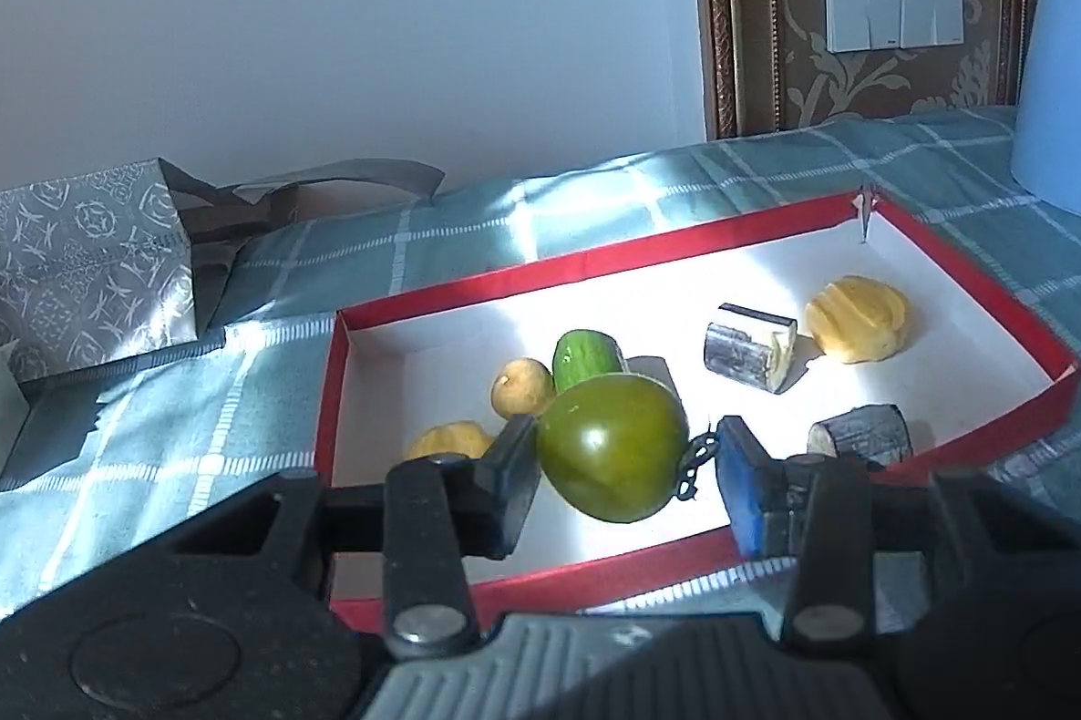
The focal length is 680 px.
Operator: Which direction should the cucumber located at x=583, y=353 be pushed, away from the camera or toward the camera, so it ends up the same distance from the lens as the dark green tomato located at x=613, y=435?
Robot: toward the camera
Operator: Relative to the grey patterned bag located at x=77, y=271, is steering to the right a move away from or toward it?
Robot: away from
Operator: If the wrist turned the camera away from the grey patterned bag located at x=77, y=271, would it be turning left or right?
Robot: right
